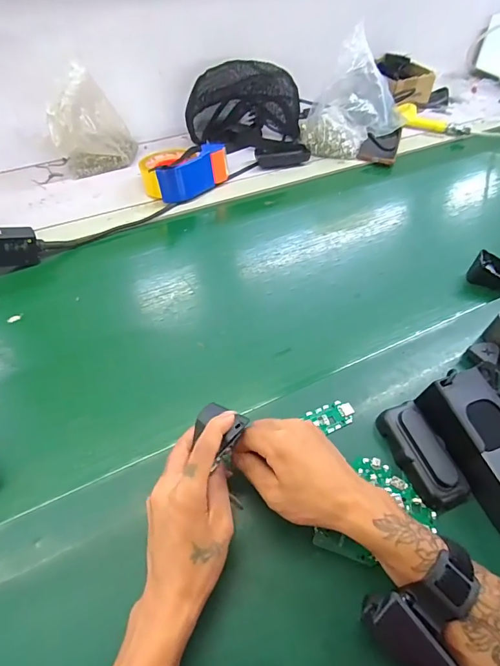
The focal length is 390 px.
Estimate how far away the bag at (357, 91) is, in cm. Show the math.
Edge pixels: (362, 23), (301, 141)
Physical size: about 26.0 cm
Size in the image = sqrt((362 - 301)^2 + (141 - 23)^2) = 133 px
Distance = focal length * physical size / size in the image = 390 * 26.0 / 133 = 76.2 cm
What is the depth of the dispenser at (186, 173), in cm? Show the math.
Edge pixels: (148, 176), (225, 150)
Physical size: about 15.1 cm
Size in the image = sqrt((225 - 148)^2 + (176 - 150)^2) = 81 px
Distance = focal length * physical size / size in the image = 390 * 15.1 / 81 = 72.7 cm
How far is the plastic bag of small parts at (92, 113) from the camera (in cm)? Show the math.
Edge pixels: (71, 64), (130, 165)
Physical size: about 21.7 cm
Size in the image = sqrt((130 - 71)^2 + (165 - 64)^2) = 117 px
Distance = focal length * physical size / size in the image = 390 * 21.7 / 117 = 72.3 cm
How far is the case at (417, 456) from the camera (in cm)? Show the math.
Edge pixels: (389, 408), (455, 507)
Physical size: about 12.4 cm
Size in the image = sqrt((455 - 389)^2 + (507 - 408)^2) = 119 px
Distance = focal length * physical size / size in the image = 390 * 12.4 / 119 = 40.6 cm
